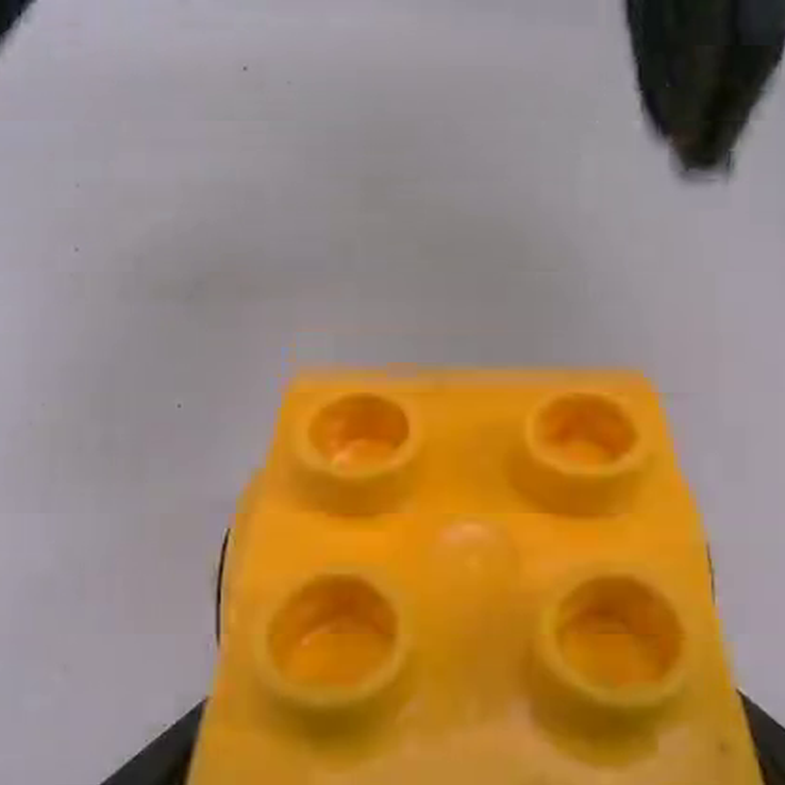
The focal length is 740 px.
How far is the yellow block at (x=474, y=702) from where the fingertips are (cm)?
The fingertips are 4 cm from the yellow block at (x=474, y=702).
